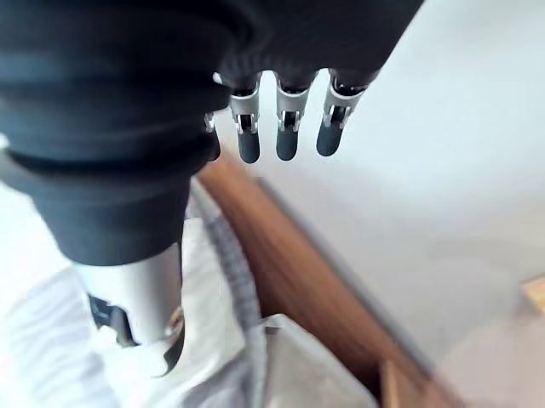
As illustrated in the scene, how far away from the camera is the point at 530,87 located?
0.371m

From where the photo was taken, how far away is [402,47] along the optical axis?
0.422 meters

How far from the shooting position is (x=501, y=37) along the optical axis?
36.6 cm

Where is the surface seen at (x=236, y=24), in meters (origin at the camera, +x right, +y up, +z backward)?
(-0.005, 0.044, -0.061)

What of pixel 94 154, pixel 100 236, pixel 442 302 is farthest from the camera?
pixel 442 302

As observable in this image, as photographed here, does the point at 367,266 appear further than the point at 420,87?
Yes

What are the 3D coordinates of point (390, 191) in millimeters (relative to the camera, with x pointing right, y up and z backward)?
(251, 49, -517)

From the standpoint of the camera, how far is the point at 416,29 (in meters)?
0.406

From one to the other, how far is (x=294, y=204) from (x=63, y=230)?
21.84 inches

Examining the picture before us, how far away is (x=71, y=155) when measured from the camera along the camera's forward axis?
64mm

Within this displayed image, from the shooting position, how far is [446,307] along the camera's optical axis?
555 mm

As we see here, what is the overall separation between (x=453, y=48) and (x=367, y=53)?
452 mm

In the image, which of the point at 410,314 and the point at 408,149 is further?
the point at 410,314

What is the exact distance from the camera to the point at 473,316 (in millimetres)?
536

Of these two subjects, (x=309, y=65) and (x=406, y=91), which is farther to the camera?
(x=406, y=91)

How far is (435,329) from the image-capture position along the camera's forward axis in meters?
0.586

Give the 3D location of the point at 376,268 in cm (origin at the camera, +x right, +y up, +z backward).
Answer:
(25.6, -11.2, -59.0)

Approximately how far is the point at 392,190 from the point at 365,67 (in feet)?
1.584

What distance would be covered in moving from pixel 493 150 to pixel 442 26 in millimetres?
201

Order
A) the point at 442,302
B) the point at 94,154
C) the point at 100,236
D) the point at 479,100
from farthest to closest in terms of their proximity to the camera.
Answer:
the point at 442,302 → the point at 479,100 → the point at 100,236 → the point at 94,154

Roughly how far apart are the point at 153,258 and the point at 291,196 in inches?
19.92

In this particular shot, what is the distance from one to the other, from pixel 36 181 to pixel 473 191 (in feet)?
1.859

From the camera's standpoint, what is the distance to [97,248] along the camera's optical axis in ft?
0.350
